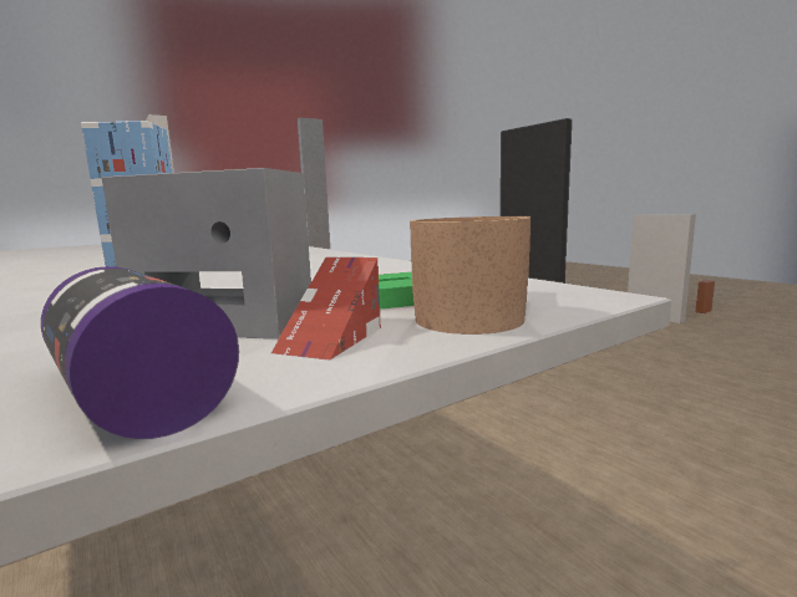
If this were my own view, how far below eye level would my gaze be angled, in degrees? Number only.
12

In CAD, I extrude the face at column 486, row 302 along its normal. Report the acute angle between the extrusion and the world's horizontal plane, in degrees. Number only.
3

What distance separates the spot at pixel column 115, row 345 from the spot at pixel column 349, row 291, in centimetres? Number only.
17.8

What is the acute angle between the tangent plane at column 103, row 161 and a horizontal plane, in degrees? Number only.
90

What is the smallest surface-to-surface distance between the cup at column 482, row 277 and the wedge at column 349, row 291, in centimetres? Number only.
3.0

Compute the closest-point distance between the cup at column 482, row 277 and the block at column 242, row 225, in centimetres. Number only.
9.3

